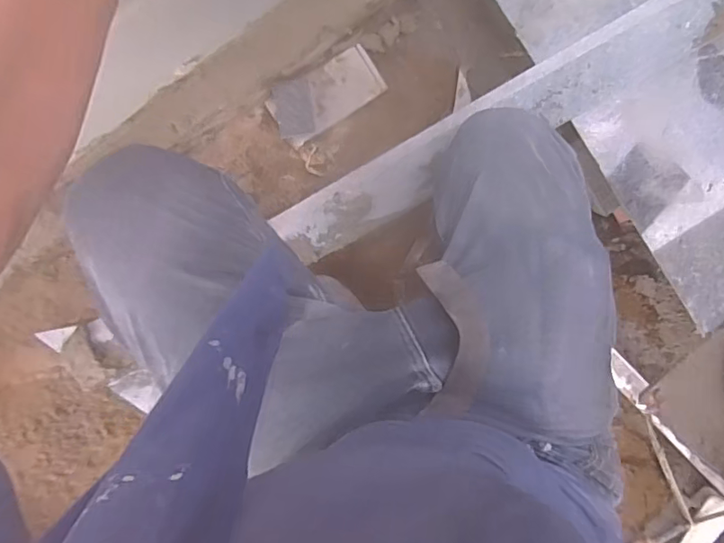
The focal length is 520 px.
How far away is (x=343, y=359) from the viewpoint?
0.44 metres

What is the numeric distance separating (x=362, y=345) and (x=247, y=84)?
0.45m

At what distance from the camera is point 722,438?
1.107 ft

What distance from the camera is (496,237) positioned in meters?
0.47

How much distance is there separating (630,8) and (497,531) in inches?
24.71

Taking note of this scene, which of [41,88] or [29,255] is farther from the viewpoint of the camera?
[29,255]

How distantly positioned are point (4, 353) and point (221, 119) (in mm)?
540

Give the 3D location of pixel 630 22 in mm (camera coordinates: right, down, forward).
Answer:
(321, -298, 560)

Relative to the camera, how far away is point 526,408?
0.43m

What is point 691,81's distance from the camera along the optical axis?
1.883 feet

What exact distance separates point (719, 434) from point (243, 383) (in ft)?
1.10

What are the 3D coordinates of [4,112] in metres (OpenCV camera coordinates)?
(-0.163, -0.075, 0.276)

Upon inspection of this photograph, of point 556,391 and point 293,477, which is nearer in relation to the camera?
point 293,477

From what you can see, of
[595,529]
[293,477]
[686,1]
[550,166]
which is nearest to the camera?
[293,477]

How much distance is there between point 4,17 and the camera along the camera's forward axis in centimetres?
26.0

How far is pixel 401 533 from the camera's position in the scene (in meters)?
0.24

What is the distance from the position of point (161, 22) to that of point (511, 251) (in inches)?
22.38

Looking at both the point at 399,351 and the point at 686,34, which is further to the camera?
the point at 686,34

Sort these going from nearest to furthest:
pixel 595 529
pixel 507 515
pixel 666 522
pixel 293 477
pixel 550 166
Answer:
pixel 507 515 → pixel 293 477 → pixel 595 529 → pixel 550 166 → pixel 666 522

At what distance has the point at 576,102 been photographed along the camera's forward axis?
1.960ft

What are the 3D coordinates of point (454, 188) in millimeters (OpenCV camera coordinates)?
(97, -85, 513)

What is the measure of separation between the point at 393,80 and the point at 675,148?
0.41m

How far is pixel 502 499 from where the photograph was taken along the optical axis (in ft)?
0.88
